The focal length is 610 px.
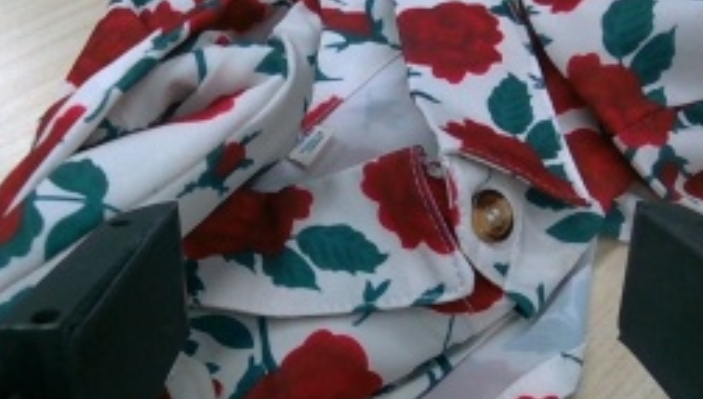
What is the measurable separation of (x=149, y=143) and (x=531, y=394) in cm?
10.1

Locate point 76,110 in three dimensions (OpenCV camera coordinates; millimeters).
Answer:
(-50, -16, 110)

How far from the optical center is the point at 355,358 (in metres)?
0.137

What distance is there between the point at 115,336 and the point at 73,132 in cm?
4.9

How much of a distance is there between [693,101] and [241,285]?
12.6cm

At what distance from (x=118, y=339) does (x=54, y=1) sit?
213 millimetres

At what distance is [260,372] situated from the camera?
5.30 inches

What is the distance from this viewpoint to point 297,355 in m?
0.136

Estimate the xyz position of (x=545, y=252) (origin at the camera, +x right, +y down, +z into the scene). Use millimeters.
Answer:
(50, 14, 155)

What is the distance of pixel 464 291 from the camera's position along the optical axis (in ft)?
0.464

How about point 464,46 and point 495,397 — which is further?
point 464,46

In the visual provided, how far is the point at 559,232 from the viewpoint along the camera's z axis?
6.14 inches

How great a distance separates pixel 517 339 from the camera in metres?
0.151

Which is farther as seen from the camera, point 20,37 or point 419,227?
point 20,37

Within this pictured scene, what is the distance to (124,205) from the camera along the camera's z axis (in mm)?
100

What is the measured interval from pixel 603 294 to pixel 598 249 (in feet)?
0.045

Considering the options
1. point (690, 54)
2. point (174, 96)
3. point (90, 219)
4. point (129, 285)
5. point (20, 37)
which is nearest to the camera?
point (129, 285)

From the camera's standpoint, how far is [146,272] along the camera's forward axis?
8.2cm

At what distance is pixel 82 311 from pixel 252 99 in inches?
2.77

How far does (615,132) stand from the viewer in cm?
15.7

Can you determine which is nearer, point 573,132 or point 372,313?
point 372,313

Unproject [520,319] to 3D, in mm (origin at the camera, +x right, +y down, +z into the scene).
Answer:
(42, 30, 152)

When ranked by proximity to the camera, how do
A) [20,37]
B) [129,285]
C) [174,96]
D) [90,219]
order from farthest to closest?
[20,37]
[174,96]
[90,219]
[129,285]
